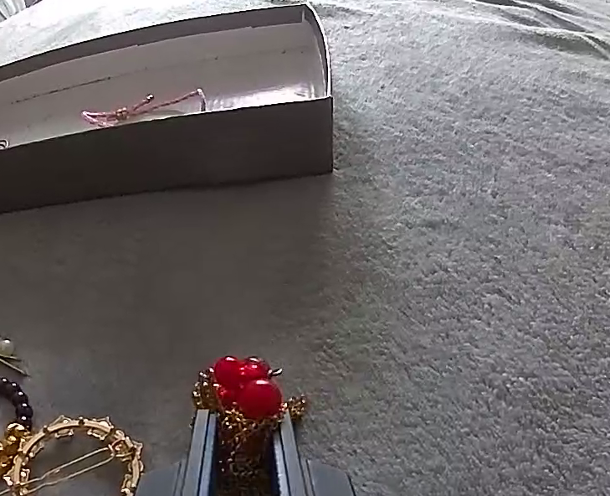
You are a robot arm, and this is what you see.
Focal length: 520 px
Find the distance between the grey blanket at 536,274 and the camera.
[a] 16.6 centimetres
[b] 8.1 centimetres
a
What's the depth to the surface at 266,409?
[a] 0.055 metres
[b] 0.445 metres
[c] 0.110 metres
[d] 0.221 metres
c
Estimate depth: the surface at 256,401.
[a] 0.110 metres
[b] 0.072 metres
a
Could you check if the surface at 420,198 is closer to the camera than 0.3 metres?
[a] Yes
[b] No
a
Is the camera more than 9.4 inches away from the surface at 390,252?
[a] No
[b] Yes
a
